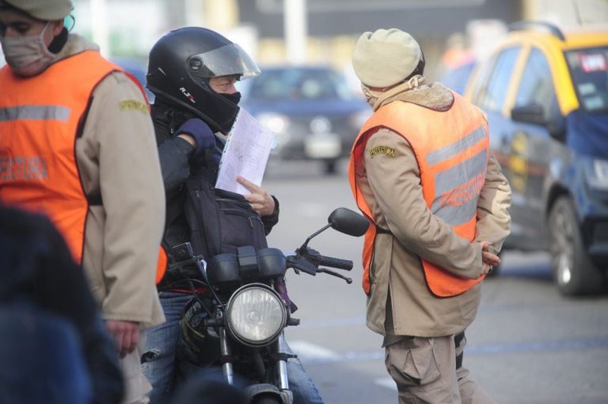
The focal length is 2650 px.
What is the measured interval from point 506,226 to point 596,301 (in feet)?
32.2

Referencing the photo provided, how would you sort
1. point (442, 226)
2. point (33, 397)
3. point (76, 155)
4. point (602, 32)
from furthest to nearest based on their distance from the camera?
1. point (602, 32)
2. point (442, 226)
3. point (76, 155)
4. point (33, 397)

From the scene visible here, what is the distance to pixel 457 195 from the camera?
958 cm

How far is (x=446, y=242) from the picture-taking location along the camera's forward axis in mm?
9320

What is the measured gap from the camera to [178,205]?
9086 millimetres

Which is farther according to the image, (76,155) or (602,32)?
(602,32)

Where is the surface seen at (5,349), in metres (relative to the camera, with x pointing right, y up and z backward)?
(-0.51, -0.25, -4.53)

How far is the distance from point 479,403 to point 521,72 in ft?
39.9

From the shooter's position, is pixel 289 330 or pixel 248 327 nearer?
pixel 248 327

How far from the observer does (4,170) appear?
761cm

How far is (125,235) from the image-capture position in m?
7.33

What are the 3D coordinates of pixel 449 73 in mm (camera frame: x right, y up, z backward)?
(2019, 1776, -36687)

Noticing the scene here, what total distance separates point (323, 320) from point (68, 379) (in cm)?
1447

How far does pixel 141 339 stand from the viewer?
25.4 ft

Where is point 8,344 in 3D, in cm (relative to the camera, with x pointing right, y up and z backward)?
(-51, -25, -455)

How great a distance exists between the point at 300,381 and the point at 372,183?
1160 millimetres

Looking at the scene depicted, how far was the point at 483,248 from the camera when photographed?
32.1ft

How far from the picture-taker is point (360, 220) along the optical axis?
8.70 meters

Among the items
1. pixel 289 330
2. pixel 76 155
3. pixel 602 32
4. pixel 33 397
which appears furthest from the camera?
pixel 602 32

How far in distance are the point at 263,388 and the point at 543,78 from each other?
44.8ft

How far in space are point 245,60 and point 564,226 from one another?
10665mm

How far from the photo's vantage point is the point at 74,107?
7535mm

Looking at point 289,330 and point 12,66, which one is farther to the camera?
point 289,330
